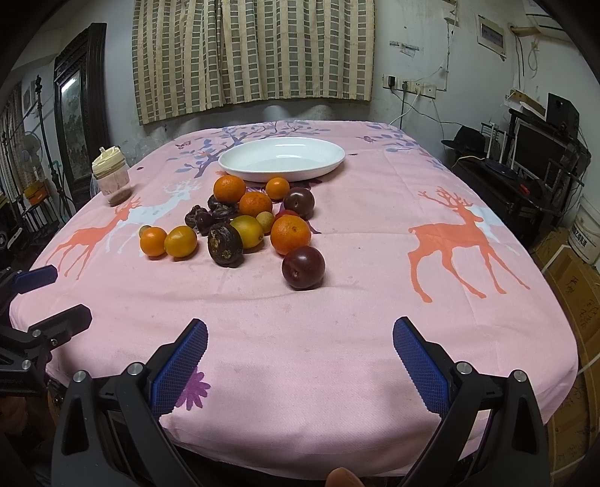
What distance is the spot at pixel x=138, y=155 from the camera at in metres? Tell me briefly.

1.067 meters from the camera.

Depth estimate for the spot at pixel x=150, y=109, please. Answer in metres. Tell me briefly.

Roughly 1.015 meters.

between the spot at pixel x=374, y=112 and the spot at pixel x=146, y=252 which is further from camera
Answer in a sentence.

The spot at pixel x=374, y=112 is deeper.

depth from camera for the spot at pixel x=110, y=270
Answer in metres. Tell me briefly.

0.235 meters from the camera.

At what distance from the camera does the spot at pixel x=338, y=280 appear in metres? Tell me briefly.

Approximately 0.216 meters.

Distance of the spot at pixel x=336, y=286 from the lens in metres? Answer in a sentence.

The camera is 0.208 meters from the spot at pixel x=336, y=286.

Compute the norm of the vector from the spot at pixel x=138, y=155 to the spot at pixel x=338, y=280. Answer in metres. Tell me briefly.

Around 1.489 meters.

